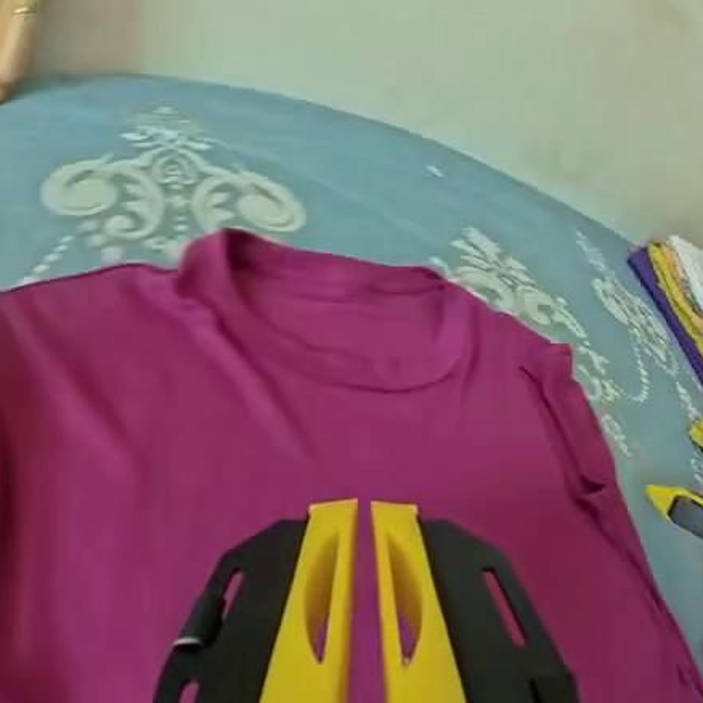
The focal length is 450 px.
[request] Quick one: point [39, 483] nearer the lens than point [151, 320]? (Y/N)
[reply] Y.
[request] Point [421, 429] to point [446, 207], how far? No need to be exact. Answer in a sentence.
[reply] Measured point to point, point [421, 429] and point [446, 207] are 438 millimetres apart.
[request] Estimate the real-world distance between point [39, 483] and point [117, 414]. No need to be exact. Answer in a sentence.
[reply] A straight line from point [39, 483] to point [117, 414] would be 68 millimetres long.
